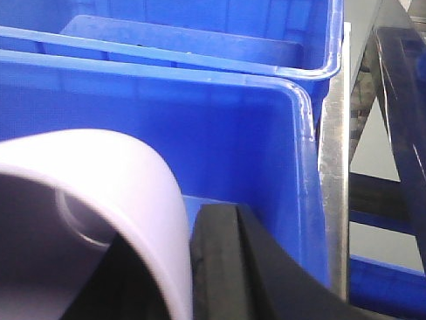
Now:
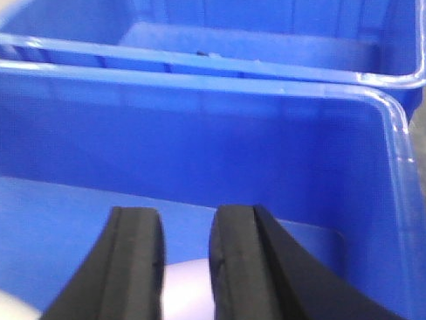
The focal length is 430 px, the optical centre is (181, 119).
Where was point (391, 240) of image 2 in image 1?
[292, 205]
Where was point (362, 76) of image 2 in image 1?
[278, 69]
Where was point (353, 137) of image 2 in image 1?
[269, 122]
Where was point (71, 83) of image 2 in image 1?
[9, 67]
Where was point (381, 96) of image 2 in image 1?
[292, 86]
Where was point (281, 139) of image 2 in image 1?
[208, 124]
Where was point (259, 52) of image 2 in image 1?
[196, 48]
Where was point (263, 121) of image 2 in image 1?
[192, 106]
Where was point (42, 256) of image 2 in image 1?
out of view
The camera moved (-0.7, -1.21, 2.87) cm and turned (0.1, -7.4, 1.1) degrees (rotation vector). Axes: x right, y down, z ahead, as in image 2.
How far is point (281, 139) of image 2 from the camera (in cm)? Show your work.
Same point in image 1: (208, 124)
Lens distortion: small
With the camera's turn undone = (208, 124) rotated by (-0.1, 7.4, -1.1) degrees = (265, 124)
Disparity in x = 265 - 281 = -16 px
Pixels from centre = 265 - 181 = 84 px
Depth = (focal length * move right - pixels from centre * move ahead) / disparity = (430 * (-0.7) - 84 * 2.87) / (-16) = (-301 - 241.08) / (-16) = -542.08 / (-16) = 33.9 cm
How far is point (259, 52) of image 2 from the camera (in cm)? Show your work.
Same point in image 1: (196, 48)
Lens distortion: small
With the camera's turn undone = (196, 48) rotated by (-0.1, 7.4, -1.1) degrees = (251, 47)
Disparity in x = 251 - 259 = -8 px, too small to triangulate
Depth by eye ~ 63.5 cm
